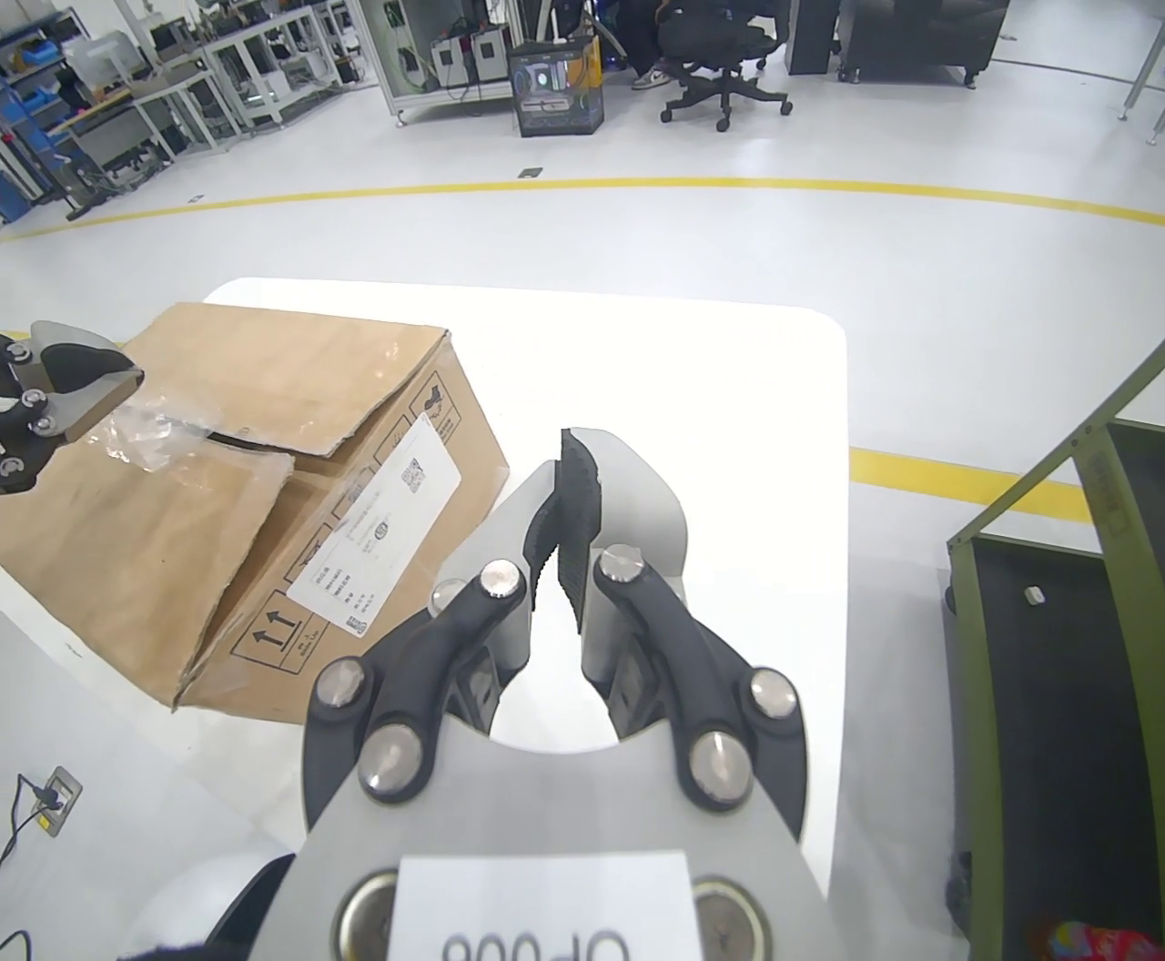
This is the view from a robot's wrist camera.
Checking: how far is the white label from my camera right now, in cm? 26.8
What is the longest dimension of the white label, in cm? 12.9
